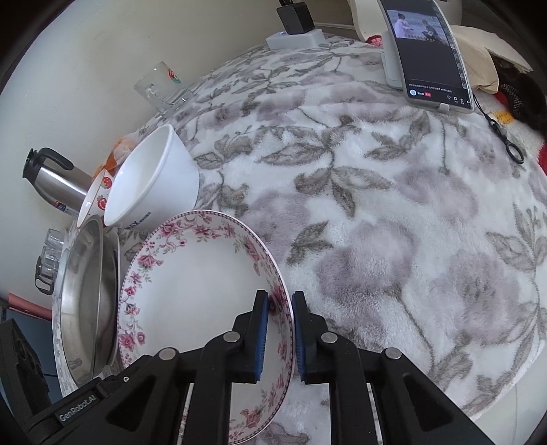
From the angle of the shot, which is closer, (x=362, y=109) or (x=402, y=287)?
(x=402, y=287)

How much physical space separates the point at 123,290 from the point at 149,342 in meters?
0.056

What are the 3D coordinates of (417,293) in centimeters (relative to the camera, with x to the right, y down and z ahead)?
(8.1, 3.0, 9.9)

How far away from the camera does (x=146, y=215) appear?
0.155m

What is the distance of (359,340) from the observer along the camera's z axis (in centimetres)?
10.4

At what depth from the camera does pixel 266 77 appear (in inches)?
9.45

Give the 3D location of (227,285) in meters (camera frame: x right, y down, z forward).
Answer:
(-0.035, 0.032, 0.145)

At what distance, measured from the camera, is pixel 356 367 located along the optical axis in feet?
0.191

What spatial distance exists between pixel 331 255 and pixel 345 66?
248mm

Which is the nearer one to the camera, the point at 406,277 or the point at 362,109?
the point at 406,277

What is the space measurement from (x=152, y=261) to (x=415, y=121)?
0.881ft

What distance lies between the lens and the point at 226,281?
0.480 feet

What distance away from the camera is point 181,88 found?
305 millimetres

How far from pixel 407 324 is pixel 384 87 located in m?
0.220

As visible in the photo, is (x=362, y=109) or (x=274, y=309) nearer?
(x=274, y=309)

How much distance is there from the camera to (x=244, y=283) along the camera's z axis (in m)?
0.139

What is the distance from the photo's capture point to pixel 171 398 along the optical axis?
0.048 metres

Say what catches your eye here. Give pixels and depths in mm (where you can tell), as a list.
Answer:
- strawberry bowl [97,195]
- floral plate [191,274]: 163 mm
